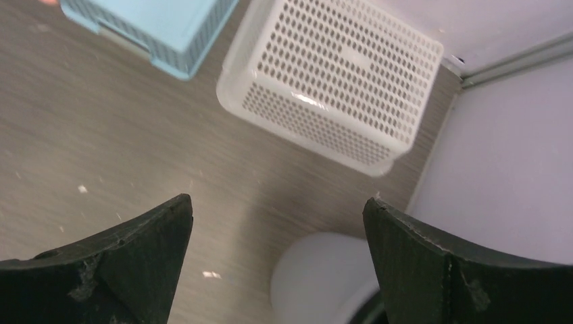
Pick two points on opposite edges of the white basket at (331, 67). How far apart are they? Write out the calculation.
Real size ~ 33.0 cm
Edge pixels: (237, 30), (422, 112)
Apparent size = sqrt((422 - 237)**2 + (112 - 30)**2) = 202 px
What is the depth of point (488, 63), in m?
0.57
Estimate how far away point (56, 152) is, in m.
0.42
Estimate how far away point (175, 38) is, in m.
0.39
